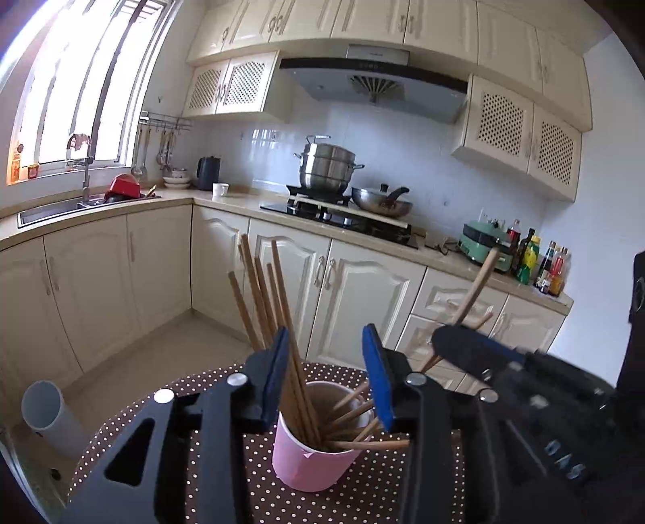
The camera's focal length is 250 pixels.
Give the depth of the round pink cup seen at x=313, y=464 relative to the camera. 0.150 m.
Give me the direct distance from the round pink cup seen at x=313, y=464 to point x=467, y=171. 1.465 m.
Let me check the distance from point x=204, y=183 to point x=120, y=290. 0.895 m.
